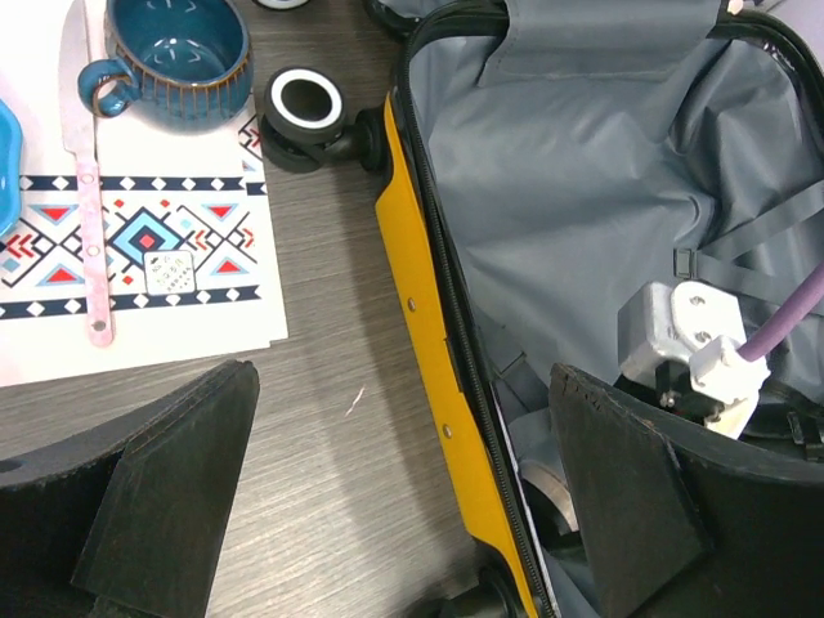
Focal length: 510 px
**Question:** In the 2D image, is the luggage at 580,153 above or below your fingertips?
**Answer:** The luggage at 580,153 appears above the fingertips in the 2D image.

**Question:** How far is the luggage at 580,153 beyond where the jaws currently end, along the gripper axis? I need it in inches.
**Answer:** The luggage at 580,153 is 12.6 inches ahead.

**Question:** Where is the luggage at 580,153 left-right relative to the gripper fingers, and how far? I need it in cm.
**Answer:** Just about 15.8 centimeters right.

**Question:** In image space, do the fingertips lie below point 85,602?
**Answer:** No.

